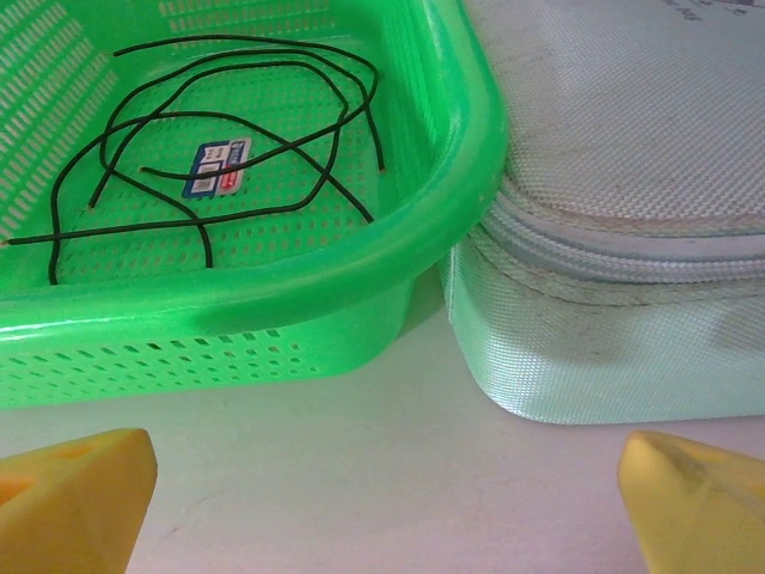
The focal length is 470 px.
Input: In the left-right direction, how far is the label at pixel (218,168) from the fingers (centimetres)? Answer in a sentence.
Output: To line the gripper up with the label at pixel (218,168), it needs to move 10.1 centimetres left.
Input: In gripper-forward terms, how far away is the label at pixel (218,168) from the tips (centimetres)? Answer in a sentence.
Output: Along where the gripper points, the separation between its tips and the label at pixel (218,168) is 21.4 centimetres.
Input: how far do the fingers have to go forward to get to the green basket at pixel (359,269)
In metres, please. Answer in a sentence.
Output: The remaining forward travel before the fingers are even with the green basket at pixel (359,269) is 0.018 metres.
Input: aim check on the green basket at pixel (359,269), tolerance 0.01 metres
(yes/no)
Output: no
